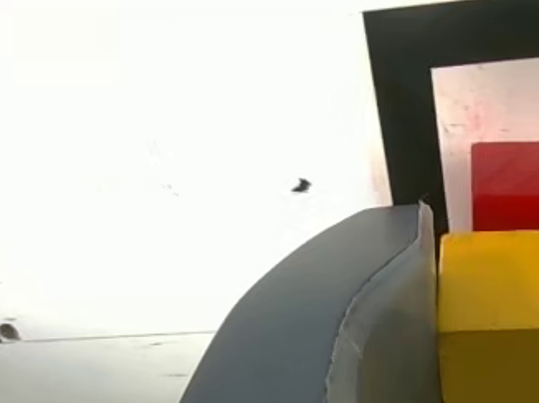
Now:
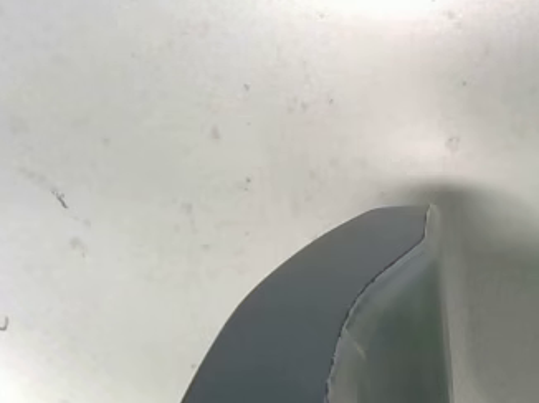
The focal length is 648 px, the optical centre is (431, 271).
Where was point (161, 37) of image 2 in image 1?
out of view
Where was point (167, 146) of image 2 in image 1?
out of view
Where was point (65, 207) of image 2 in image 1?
out of view
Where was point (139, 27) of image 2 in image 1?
out of view
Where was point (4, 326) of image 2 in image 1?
out of view
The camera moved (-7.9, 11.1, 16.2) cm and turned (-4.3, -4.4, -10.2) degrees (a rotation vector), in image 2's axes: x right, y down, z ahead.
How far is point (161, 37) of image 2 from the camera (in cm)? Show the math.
Same point in image 1: out of view, so can't triangulate
Depth ~ 16.1 cm
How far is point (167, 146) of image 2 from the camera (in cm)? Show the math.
Same point in image 1: out of view, so can't triangulate
Depth ~ 17.9 cm
